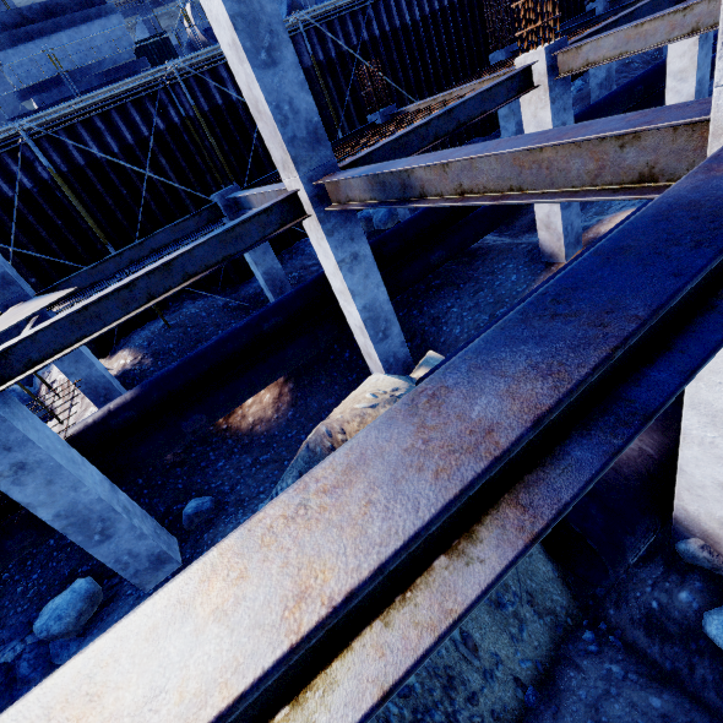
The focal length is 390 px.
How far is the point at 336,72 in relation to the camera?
1409 cm

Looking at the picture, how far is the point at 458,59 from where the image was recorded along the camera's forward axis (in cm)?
1656

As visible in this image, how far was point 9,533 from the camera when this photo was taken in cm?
646

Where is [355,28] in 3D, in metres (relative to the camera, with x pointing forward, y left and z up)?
(14.10, 0.20, 11.79)

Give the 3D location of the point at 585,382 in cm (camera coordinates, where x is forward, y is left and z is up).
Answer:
(88, -50, -5)

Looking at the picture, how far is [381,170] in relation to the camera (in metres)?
4.01

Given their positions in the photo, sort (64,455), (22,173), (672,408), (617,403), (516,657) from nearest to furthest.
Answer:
(617,403)
(516,657)
(672,408)
(64,455)
(22,173)

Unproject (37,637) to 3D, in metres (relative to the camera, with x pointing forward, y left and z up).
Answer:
(6.48, 5.47, -4.67)

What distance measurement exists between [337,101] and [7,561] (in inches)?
625

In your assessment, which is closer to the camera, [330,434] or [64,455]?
[330,434]

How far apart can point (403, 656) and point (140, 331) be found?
14.1 meters

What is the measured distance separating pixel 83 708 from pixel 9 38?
62.1ft

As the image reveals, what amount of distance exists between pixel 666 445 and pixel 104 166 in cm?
1444

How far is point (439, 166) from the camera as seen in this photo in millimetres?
3534

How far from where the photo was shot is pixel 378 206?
441 cm

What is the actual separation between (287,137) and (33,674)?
29.3 ft

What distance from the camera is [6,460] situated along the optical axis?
441cm

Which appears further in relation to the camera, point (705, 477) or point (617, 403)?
point (705, 477)

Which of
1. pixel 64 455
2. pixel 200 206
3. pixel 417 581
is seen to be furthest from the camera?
pixel 200 206

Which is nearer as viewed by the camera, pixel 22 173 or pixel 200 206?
pixel 22 173

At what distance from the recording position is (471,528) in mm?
1070

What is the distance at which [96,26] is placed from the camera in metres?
12.9

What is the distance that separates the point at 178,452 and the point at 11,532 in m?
3.06
